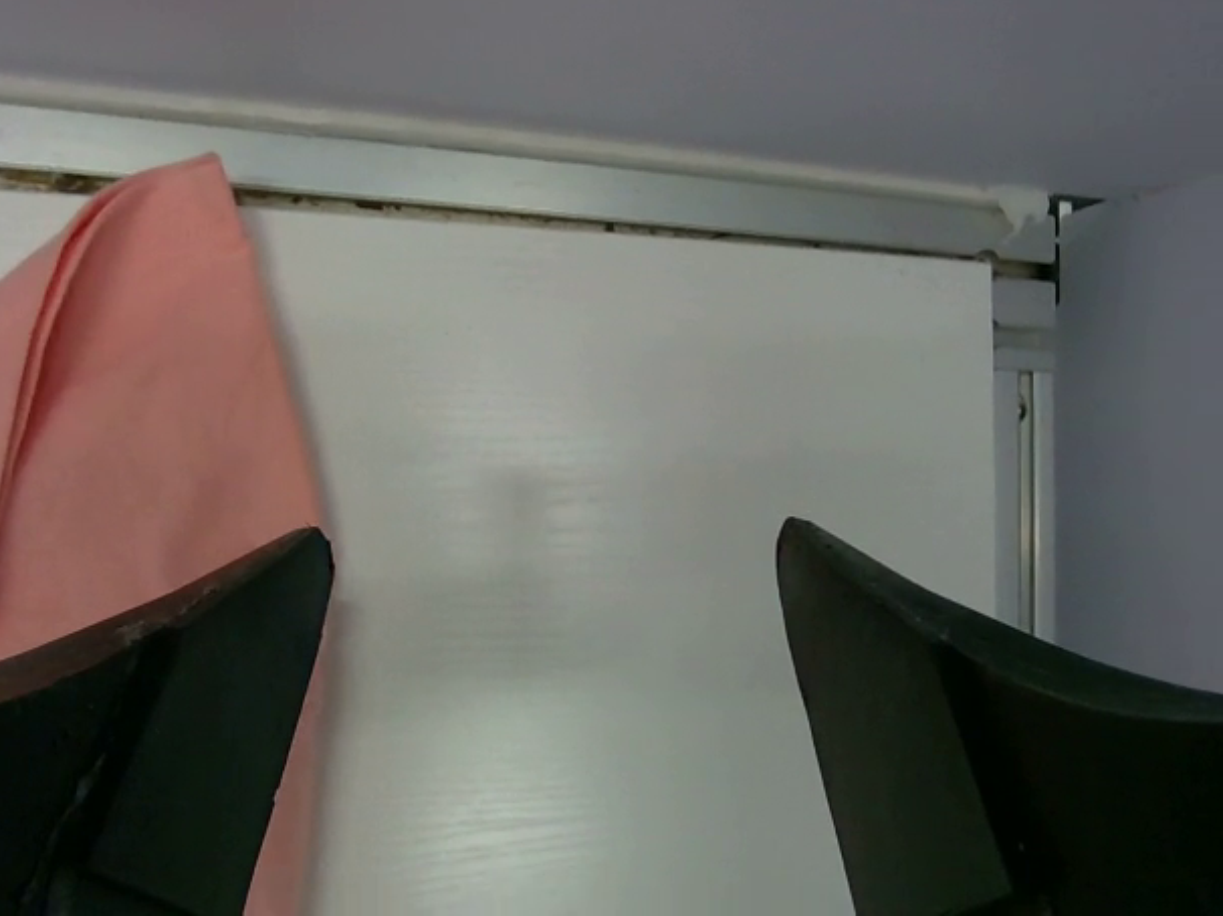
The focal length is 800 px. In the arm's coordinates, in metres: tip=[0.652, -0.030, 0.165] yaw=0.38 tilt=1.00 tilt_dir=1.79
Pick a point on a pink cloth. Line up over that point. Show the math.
Pink cloth: pixel (118, 440)
Spot straight below the gripper: (481, 535)
Error right in the picture ≈ -0.111 m
Error up in the picture ≈ 0.030 m
Picture right, in the arm's axes = (cos(yaw), sin(yaw)) = (cos(0.38), sin(0.38)) = (0.929, 0.371)
Picture up, in the arm's axes = (-sin(yaw), cos(yaw)) = (-0.371, 0.929)
Move = error right × picture right + error up × picture up = -0.111 × (0.929, 0.371) + 0.030 × (-0.371, 0.929) = (-0.114, -0.013) m
Goal = tip + move = (0.652, -0.030) + (-0.114, -0.013) = (0.538, -0.043) m
Distance to move = √((-0.114)² + (-0.013)²) = 0.115 m
Already lined up (within 0.02 m)? 0.115 ≥ 0.02, so no
